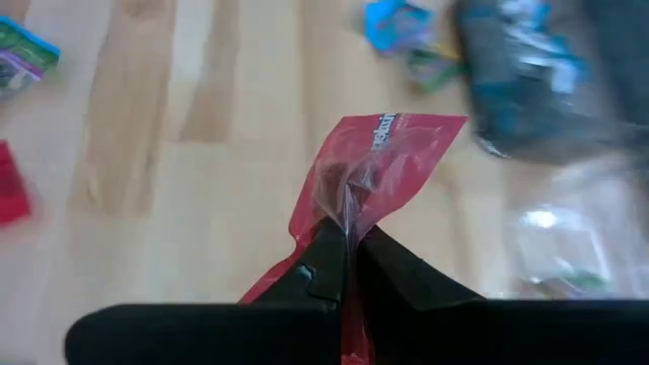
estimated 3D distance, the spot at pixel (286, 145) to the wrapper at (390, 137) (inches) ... 4.8
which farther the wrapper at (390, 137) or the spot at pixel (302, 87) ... spot at pixel (302, 87)
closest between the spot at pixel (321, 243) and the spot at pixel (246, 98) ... spot at pixel (321, 243)
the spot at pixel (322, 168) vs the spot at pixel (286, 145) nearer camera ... spot at pixel (322, 168)
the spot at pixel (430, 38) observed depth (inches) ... 11.2
